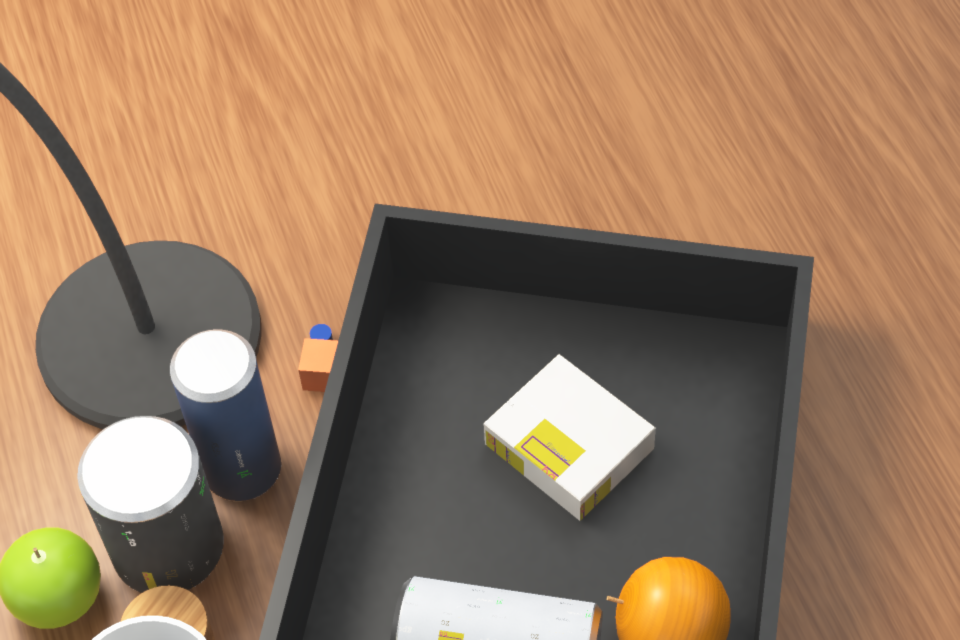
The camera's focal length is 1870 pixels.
> Camera distance of point (50, 618) in feet? Number only.
3.8
> How far off is point (935, 258) from whoever took this picture in feet? Number only.
4.4
> Which one is farther, camera-wise: the box at (569, 436) or point (10, 67)?
point (10, 67)
> How far into the scene is the block at (316, 363), counting from the camera in feet? Number only.
4.2
> Farther one, point (785, 477) or point (309, 190)?
point (309, 190)
> Range to the can at (151, 503) in feet? Number only.
3.7
> Depth reading at point (597, 541) in feet? Number only.
4.0
> Work out how far point (641, 261) is from the camera's viewpoint. Use feet. Number only.
4.2
